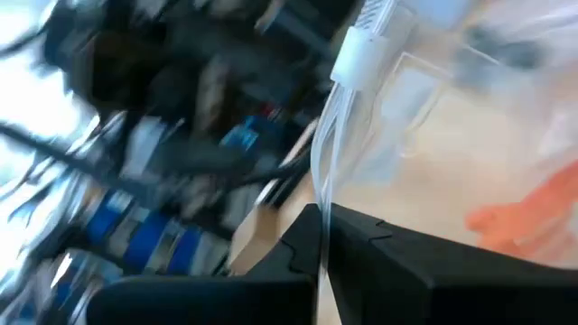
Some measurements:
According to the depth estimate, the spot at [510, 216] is 21 centimetres from the camera.
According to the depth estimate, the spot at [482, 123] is 27 centimetres from the camera.
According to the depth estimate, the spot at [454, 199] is 26 centimetres from the camera.
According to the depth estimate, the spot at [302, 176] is 61 centimetres from the camera.
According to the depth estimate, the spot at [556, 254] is 17 centimetres from the camera.
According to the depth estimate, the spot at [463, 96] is 31 centimetres from the camera.
